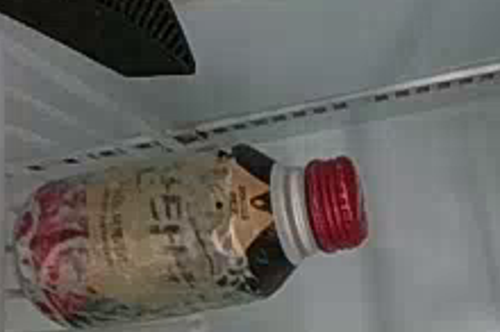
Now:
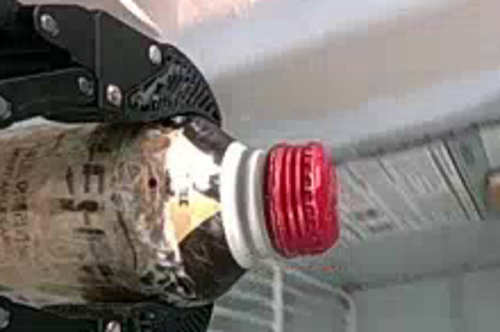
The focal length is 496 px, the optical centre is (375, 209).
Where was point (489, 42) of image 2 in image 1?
out of view
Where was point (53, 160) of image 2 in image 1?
moved
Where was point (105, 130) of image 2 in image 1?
moved
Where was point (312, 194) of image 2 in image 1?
moved
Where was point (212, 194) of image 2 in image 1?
moved
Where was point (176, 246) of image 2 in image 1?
moved
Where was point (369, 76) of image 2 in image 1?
out of view
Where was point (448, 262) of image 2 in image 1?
[352, 85]
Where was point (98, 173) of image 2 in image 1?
moved
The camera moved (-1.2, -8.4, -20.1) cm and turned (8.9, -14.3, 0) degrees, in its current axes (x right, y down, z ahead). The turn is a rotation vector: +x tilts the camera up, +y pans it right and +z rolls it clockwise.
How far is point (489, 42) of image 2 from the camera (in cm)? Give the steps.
Same point in image 1: out of view, so can't triangulate
Estimated depth ~ 21.6 cm
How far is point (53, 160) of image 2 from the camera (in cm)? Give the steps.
Same point in image 1: it moved, so can't triangulate
Estimated depth ~ 13.9 cm
